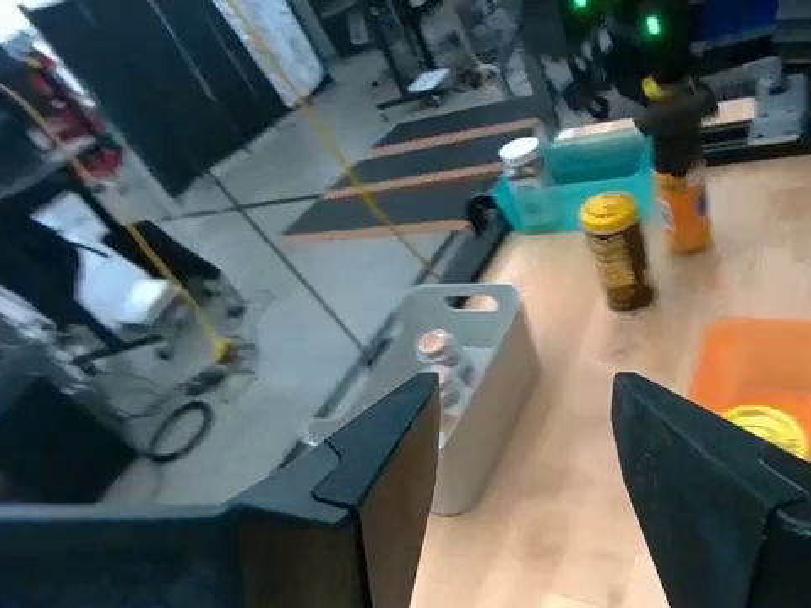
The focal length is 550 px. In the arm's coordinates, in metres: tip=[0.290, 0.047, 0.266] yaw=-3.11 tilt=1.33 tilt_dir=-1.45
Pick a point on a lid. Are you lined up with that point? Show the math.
Lid: pixel (609, 210)
Where the gripper would land, going straight down: below the picture
Offset right in the picture ≈ 0.057 m
Offset up in the picture ≈ 0.358 m
Picture right, in the arm's axes = (cos(yaw), sin(yaw)) = (cos(-3.11), sin(-3.11)) = (-1.000, -0.032)
Picture up, in the arm's axes = (-sin(yaw), cos(yaw)) = (0.032, -1.000)
Move = offset right × picture right + offset up × picture up = 0.057 × (-1.000, -0.032) + 0.358 × (0.032, -1.000) = (-0.046, -0.360) m
Goal = tip + move = (0.290, 0.047) + (-0.046, -0.360) = (0.244, -0.313) m
Distance to move = √((-0.046)² + (-0.360)²) = 0.363 m
Lined up (within 0.02 m)? 0.363 ≥ 0.02, so no
